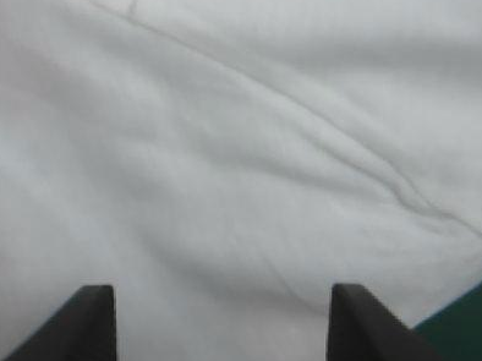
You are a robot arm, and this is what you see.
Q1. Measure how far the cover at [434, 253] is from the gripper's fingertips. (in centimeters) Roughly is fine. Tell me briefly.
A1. The cover at [434, 253] sits 7 centimeters from the gripper's fingertips.

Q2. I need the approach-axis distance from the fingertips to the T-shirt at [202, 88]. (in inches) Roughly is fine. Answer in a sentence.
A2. In the pointing direction, the distance still to close between the jaws and the T-shirt at [202, 88] is 2 inches.

